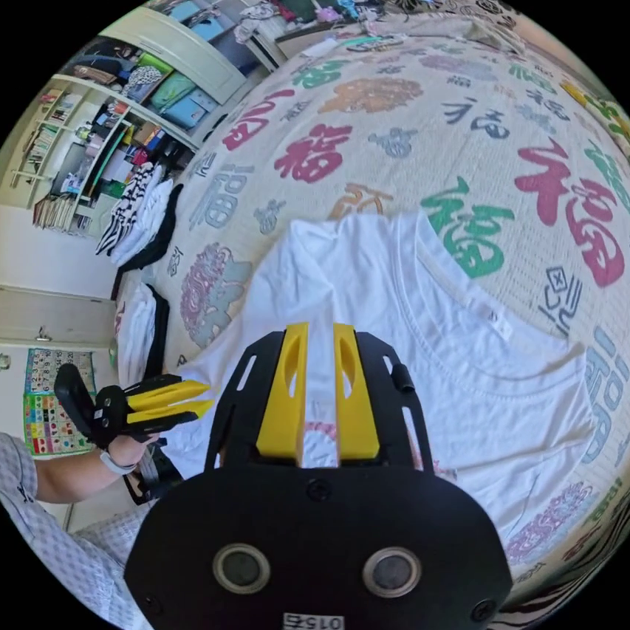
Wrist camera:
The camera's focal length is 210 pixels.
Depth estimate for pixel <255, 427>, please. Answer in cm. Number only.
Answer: 6.3
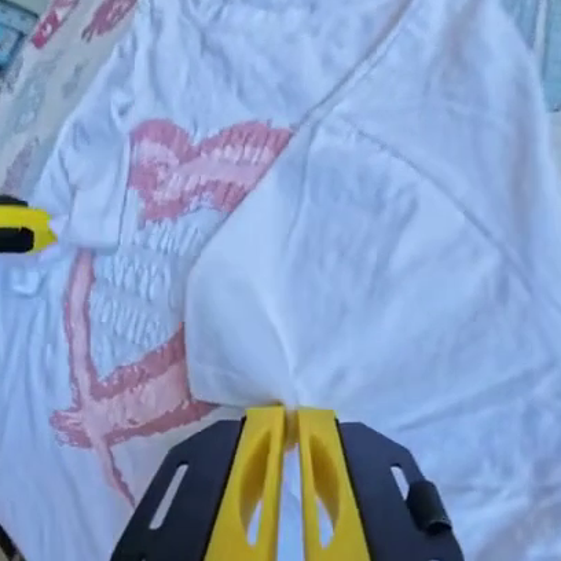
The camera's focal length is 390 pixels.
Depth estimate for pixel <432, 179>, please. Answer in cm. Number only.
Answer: 17.6
